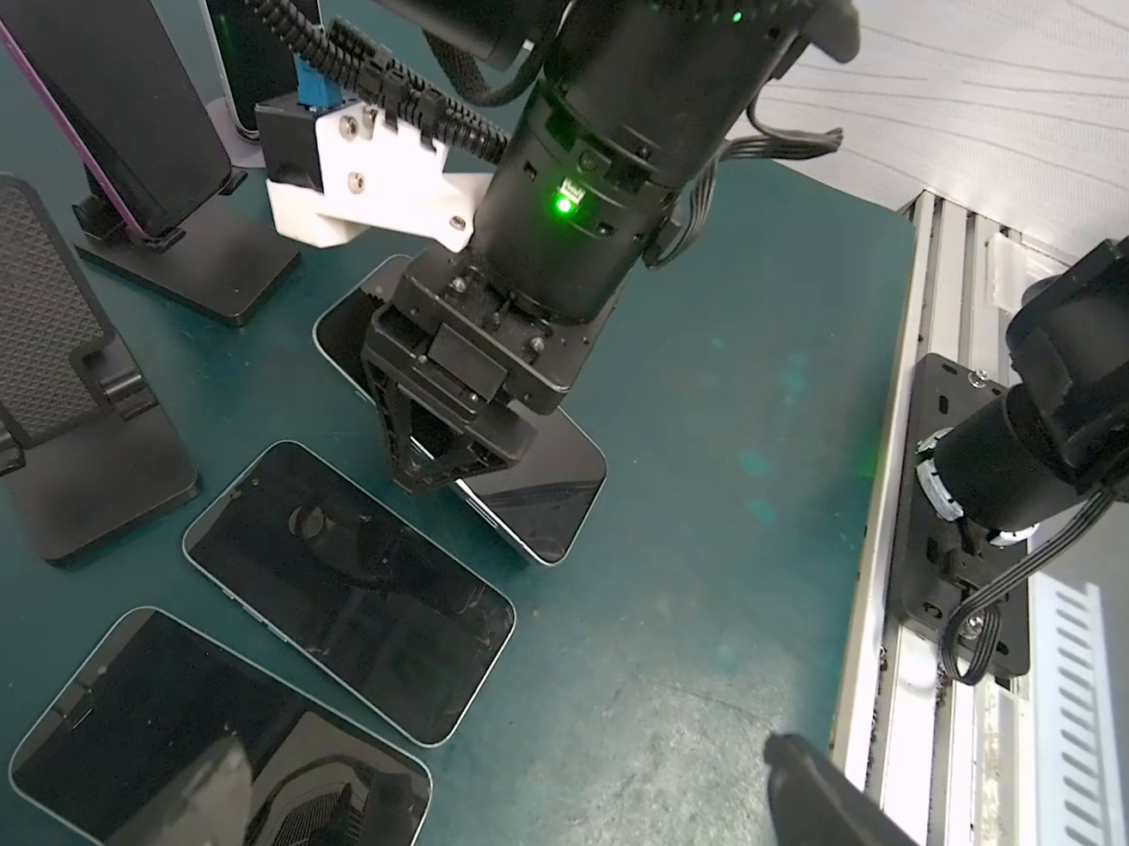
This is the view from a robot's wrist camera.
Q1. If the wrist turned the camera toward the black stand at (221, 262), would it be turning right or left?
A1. left

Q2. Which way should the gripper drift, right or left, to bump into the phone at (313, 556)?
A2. left

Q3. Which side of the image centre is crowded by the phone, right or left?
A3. left

